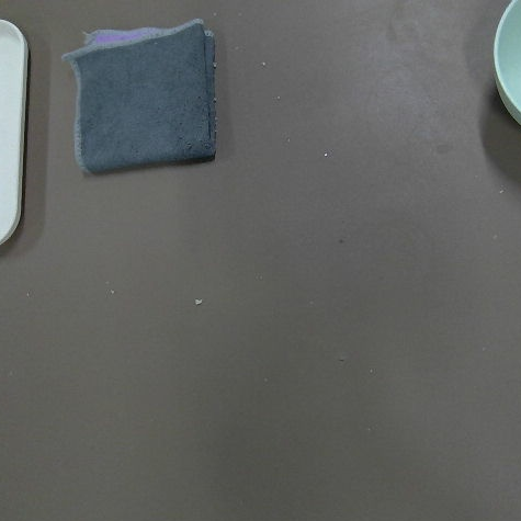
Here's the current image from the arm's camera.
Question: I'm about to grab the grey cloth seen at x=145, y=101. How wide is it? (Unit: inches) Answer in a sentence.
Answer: To fit around the grey cloth seen at x=145, y=101, the fingers should spread 5.0 in.

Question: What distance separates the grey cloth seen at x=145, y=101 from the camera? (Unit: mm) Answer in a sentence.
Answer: The distance from the camera to the grey cloth seen at x=145, y=101 is 446 mm.

